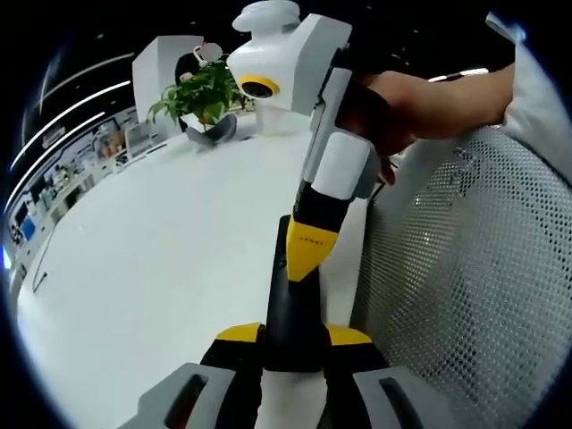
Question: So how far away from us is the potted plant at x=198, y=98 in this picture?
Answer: Somewhere near 17.1 inches.

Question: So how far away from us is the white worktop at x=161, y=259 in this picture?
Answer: Somewhere near 6.9 inches.

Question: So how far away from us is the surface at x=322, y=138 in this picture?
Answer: Somewhere near 3.2 inches.

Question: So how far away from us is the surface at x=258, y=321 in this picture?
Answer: Somewhere near 5.1 inches.

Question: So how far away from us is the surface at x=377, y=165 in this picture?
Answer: Somewhere near 3.7 inches.

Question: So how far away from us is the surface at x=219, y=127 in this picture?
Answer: Somewhere near 20.7 inches.

